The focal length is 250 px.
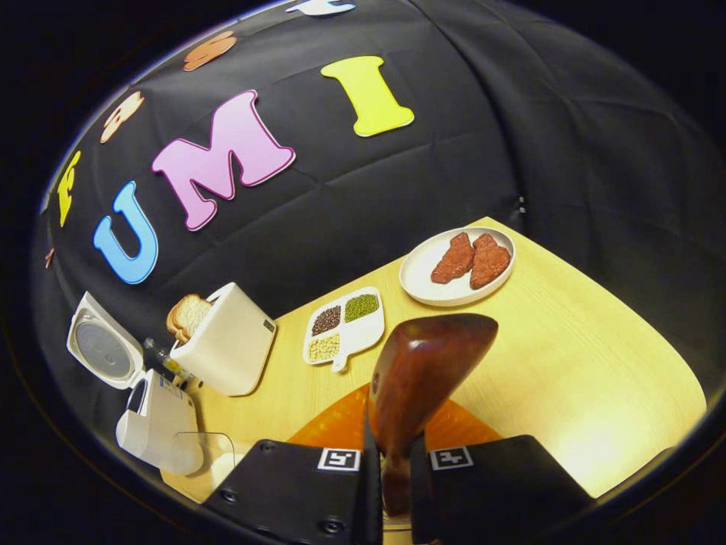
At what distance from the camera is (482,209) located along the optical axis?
636 mm

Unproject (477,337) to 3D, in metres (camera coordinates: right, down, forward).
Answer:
(0.030, 0.020, 0.058)

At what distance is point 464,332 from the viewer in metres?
0.058

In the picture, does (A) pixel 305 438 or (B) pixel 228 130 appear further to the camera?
(B) pixel 228 130

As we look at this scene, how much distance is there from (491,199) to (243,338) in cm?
76.2

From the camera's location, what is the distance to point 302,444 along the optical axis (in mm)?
68

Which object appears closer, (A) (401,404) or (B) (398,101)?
(A) (401,404)

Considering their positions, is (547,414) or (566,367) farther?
(566,367)

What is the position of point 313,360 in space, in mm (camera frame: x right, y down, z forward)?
(-82, 158, 359)

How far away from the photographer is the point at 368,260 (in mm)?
652

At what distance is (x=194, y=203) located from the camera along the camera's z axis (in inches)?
19.91

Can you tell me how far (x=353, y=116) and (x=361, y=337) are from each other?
0.558 metres

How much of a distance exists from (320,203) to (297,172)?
107 mm

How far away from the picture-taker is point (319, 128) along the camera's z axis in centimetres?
48.1

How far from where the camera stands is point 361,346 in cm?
34.1

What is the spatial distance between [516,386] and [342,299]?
1.185 feet

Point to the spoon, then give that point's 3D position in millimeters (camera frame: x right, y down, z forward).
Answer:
[428,371], at (16, 29, 55)

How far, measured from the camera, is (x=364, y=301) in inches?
17.24
